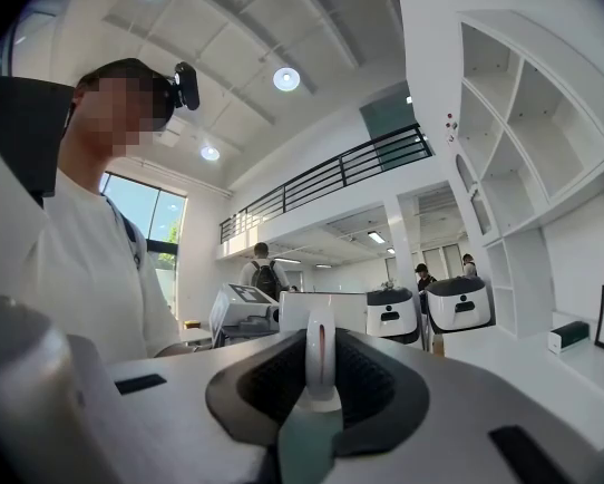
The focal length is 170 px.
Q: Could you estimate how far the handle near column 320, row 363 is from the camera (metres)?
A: 0.09 m.
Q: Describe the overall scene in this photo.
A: This is a wide-angle view of a bright, white, high-ceilinged room with a black-railed upper level and empty white shelves on the right. A person in a white top with a device mounted on their head stands close by on the left, and a few other people are in the background. White machines with dark tops stand in the middle of the room, beyond the gripper in the foreground.
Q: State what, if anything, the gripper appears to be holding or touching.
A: A slim, upright, whitish piece sits between the dark pads, but it may be part of the gripper itself, and no separate object is clearly being held.
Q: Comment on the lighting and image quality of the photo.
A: The room is brightly lit by ceiling lights and daylight from a window, with strong fisheye distortion and a pixelated patch over the nearest person's face.
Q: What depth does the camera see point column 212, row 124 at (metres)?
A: 3.96 m.
